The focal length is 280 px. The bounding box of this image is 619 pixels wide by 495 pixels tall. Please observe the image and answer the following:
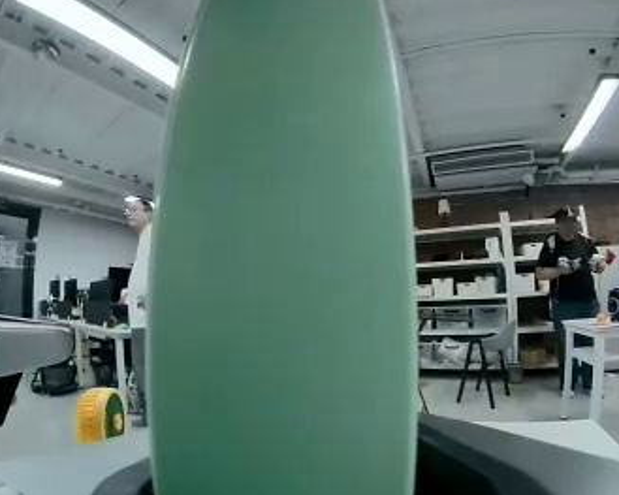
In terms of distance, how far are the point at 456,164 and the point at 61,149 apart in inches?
187.75

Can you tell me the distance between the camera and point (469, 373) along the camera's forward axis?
2.854m

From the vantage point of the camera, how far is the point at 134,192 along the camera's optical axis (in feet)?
13.083

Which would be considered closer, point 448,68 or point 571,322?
point 571,322

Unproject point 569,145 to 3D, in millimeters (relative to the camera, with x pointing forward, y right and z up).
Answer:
(2129, 2507, 1040)

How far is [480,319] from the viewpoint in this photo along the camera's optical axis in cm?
277.0

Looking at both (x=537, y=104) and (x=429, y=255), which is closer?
(x=537, y=104)

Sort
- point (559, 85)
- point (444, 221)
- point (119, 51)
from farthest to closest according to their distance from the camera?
1. point (444, 221)
2. point (559, 85)
3. point (119, 51)

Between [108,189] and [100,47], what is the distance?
2530 mm

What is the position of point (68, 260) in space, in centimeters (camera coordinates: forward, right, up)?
(403.5, -408.6, -15.7)

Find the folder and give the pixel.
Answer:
[281,311]

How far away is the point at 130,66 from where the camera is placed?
189.2 cm

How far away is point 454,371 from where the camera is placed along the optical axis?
9.836ft

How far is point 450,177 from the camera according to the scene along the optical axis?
3.293 meters

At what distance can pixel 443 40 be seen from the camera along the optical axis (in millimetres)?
1738

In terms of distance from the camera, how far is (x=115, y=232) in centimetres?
462.3

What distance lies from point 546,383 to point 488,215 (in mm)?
2122

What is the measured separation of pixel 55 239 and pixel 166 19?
424.8cm
